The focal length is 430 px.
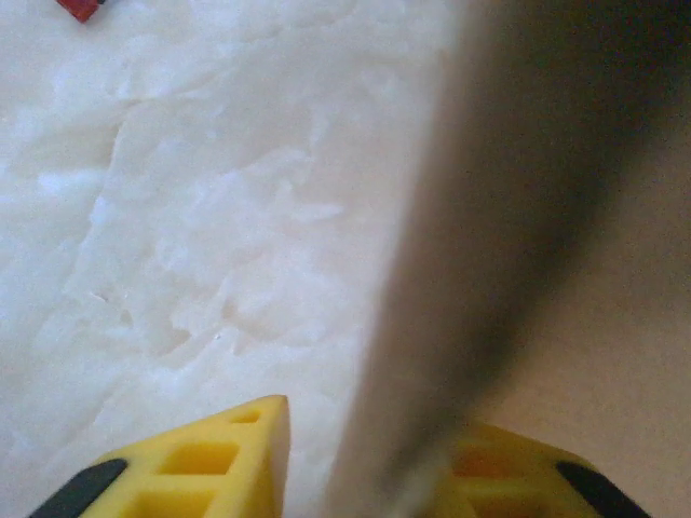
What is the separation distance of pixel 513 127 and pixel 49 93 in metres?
0.188

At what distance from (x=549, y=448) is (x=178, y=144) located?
15.6cm

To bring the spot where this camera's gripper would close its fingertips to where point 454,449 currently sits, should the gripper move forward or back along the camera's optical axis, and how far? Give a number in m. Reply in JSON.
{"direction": "back", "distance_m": 0.023}

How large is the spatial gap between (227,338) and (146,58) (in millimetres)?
123

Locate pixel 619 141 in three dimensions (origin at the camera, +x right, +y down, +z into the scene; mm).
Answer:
(112, -48, 168)

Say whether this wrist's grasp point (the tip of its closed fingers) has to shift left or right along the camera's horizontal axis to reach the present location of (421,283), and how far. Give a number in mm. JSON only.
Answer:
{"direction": "right", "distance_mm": 29}

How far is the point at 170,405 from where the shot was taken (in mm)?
137

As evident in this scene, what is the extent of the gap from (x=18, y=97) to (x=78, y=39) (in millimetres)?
35

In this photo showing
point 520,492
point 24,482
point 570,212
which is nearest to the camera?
point 520,492

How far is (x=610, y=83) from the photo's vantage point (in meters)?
0.176

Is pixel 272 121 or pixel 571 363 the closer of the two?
pixel 571 363

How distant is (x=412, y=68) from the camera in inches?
6.98

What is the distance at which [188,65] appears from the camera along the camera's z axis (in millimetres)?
176

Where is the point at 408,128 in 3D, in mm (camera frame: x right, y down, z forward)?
(28, -53, 169)

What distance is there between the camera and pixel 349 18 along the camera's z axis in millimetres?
184

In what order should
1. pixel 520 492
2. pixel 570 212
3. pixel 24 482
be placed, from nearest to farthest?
pixel 520 492 < pixel 24 482 < pixel 570 212

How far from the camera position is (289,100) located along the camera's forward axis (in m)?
0.171

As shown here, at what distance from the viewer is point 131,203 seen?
0.157 m

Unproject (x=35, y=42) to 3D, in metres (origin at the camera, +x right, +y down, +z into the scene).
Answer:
(-0.128, -0.093, 0.178)

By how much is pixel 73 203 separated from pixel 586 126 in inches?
7.97

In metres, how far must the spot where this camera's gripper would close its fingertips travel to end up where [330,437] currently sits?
0.047

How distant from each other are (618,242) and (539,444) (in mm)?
114

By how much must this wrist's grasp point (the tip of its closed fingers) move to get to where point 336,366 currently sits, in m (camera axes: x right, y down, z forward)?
(-0.001, 0.000, 0.048)

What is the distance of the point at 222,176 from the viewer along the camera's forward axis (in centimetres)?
16.1

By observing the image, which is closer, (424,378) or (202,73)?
(424,378)

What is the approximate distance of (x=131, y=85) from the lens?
172 mm

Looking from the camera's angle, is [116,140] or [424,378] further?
[116,140]
